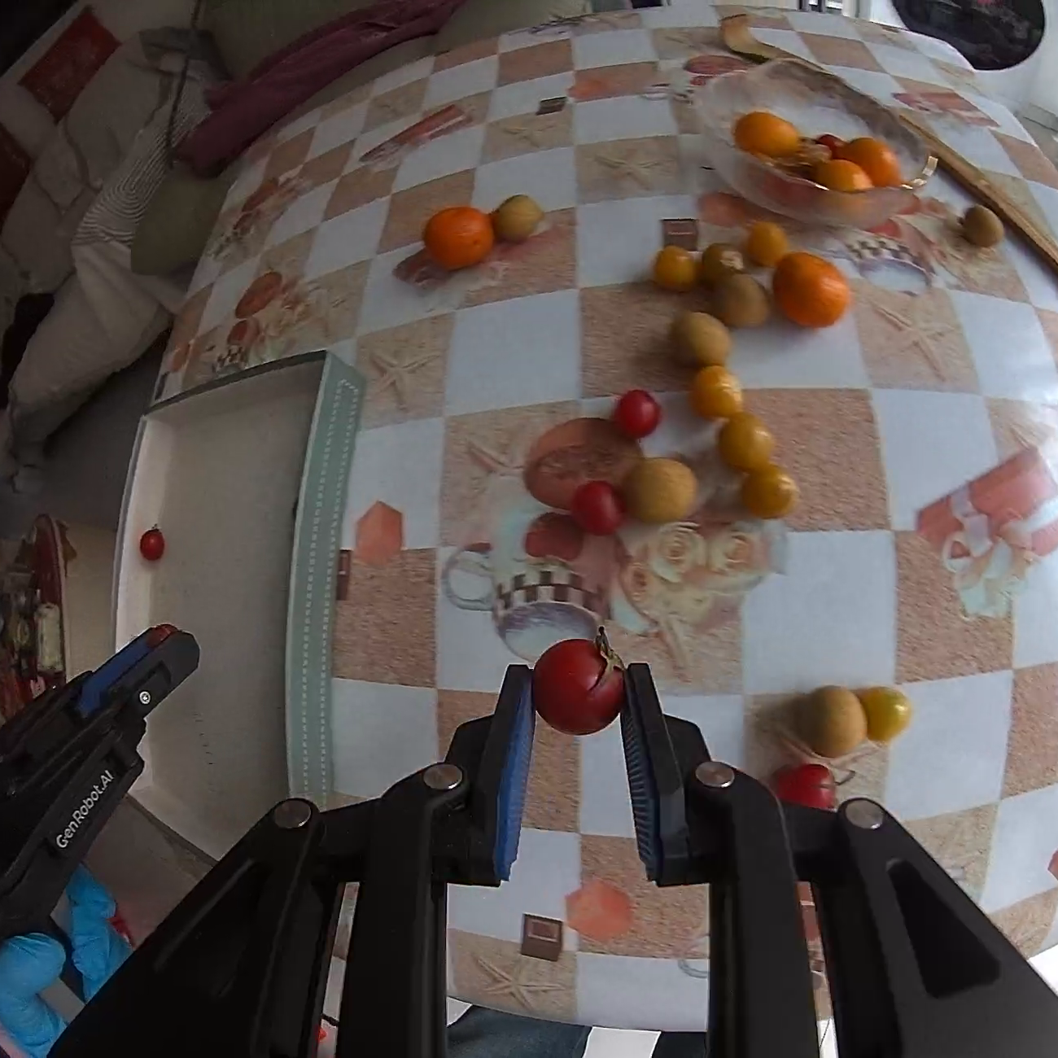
### In image coordinates where y increases downward, which object has the bigger y value: the red tomato at (x=575, y=681) or the large orange at (x=810, y=291)?
the red tomato

### Does a rightward nudge carry the large orange at (x=810, y=291) toward the centre or away from the centre of the image?
away from the centre

### Which of the large orange at (x=810, y=291) or the red tomato at (x=575, y=681) could a straight wire from the camera reach only using the longer length?
the large orange

### To help a person at the camera spot the red tomato at (x=575, y=681), should I tell them it's right or left of the large orange at (x=810, y=291)?
left

